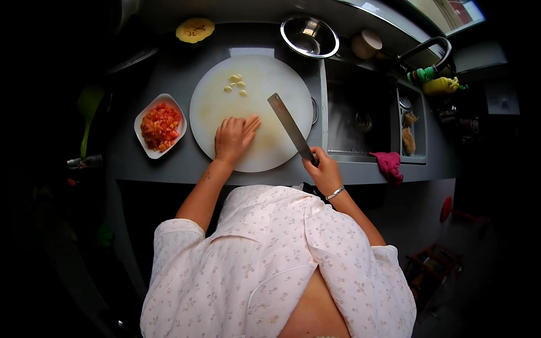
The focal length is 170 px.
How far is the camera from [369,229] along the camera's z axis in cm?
33.4

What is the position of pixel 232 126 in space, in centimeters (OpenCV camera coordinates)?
(-7.9, -10.2, 43.4)

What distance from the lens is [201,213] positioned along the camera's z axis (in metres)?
0.354

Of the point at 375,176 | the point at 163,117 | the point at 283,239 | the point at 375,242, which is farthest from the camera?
the point at 375,176

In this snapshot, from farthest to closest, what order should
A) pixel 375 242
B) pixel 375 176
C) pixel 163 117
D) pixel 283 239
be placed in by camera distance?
pixel 375 176
pixel 163 117
pixel 375 242
pixel 283 239

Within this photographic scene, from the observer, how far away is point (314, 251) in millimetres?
194

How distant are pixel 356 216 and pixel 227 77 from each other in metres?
0.532

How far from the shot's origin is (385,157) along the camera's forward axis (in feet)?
1.827

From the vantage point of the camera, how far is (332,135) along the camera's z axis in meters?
1.190

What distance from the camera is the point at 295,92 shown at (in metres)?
0.491

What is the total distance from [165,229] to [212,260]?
15.3 centimetres

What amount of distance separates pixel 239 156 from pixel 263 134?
100 mm

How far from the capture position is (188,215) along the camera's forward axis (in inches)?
13.07

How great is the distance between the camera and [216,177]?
15.80 inches

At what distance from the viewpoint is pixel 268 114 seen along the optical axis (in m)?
0.495

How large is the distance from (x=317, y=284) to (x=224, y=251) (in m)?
0.122

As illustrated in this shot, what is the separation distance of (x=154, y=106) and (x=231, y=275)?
1.777 ft

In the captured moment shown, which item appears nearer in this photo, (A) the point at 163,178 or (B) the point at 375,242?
(B) the point at 375,242

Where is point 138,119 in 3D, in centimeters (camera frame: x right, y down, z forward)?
(-41.5, -15.6, 45.8)

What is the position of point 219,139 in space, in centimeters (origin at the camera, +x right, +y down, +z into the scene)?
(-11.3, -7.0, 43.7)

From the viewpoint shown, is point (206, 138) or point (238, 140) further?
point (206, 138)

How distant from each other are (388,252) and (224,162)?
0.441 m
